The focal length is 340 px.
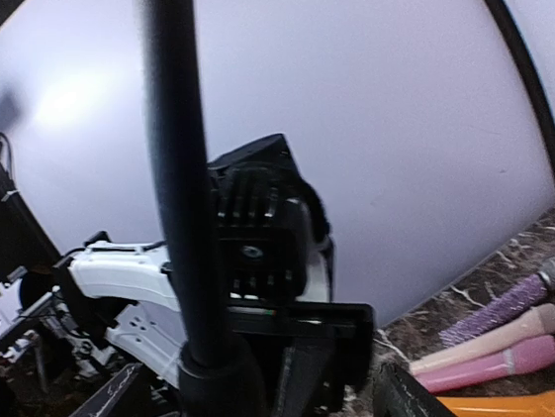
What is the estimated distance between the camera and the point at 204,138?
0.061 m

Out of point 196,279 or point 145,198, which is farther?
point 145,198

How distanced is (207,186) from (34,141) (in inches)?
26.28

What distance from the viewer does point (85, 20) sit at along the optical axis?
18.89 inches

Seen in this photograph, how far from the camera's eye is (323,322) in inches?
6.44

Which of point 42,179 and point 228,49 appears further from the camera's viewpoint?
point 42,179

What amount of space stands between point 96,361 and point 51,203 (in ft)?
1.508

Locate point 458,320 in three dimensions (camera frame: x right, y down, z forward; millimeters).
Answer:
(306, 186, 495)

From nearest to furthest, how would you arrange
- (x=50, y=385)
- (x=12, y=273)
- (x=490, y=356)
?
1. (x=490, y=356)
2. (x=12, y=273)
3. (x=50, y=385)

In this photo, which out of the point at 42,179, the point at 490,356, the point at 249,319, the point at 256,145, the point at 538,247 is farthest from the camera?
the point at 42,179

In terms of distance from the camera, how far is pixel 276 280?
0.442 feet

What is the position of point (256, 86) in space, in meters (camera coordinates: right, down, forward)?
(-0.033, -0.200, 0.532)

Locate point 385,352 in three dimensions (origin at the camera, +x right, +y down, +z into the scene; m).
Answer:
(0.191, 0.250, 0.538)

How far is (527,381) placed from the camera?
32.0 cm

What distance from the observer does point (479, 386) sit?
364mm

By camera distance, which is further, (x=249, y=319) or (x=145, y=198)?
(x=145, y=198)

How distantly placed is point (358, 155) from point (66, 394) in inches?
126.03

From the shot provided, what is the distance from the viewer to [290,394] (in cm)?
12.7

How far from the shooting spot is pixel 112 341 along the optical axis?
0.393 meters

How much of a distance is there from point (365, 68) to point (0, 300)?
4.175m

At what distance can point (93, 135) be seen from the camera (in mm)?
538

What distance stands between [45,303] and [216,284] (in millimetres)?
855

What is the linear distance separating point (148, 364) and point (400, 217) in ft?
1.592
